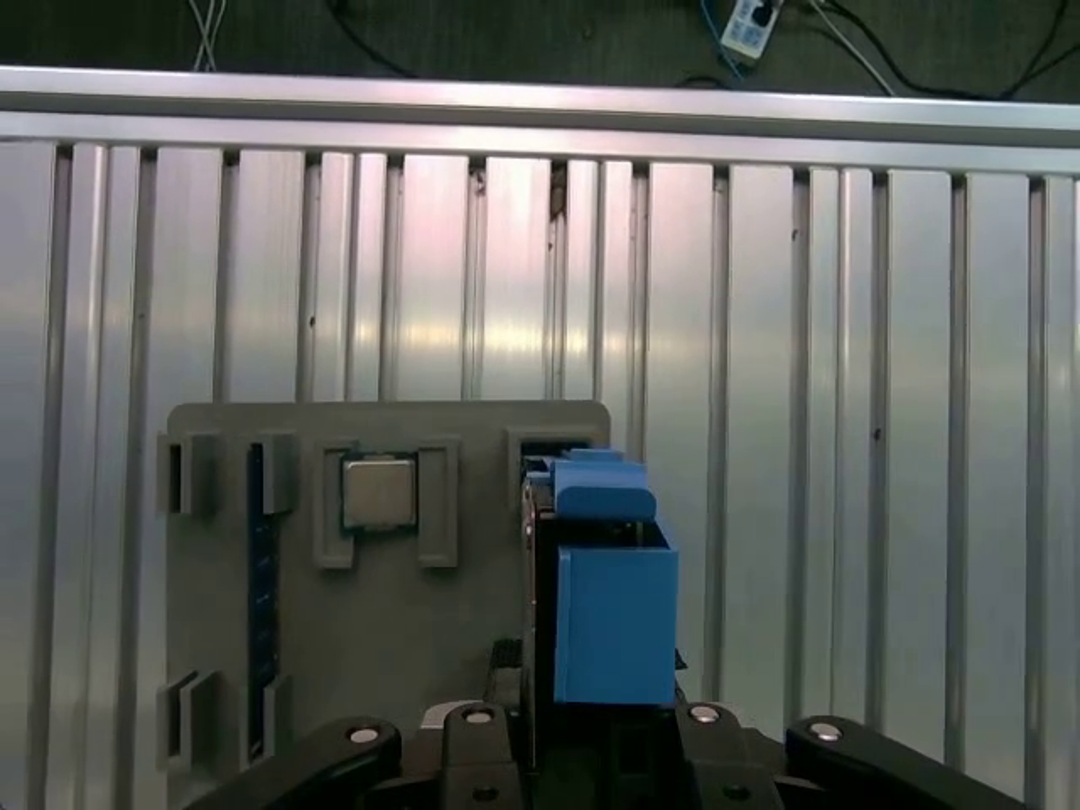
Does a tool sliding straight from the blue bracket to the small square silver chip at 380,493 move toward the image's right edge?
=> no
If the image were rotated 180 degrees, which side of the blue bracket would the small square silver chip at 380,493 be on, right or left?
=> right
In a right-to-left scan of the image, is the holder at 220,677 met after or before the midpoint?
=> after
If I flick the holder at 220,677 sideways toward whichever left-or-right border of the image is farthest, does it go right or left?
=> right
